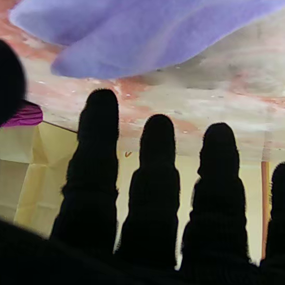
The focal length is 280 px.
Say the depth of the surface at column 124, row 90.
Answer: approx. 201 mm
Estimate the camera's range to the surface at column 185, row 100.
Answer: approx. 207 mm
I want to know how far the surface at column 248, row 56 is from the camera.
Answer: approx. 132 mm
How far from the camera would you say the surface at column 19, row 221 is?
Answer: approx. 350 mm
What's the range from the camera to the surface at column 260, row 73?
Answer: approx. 146 mm
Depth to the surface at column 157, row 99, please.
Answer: approx. 213 mm
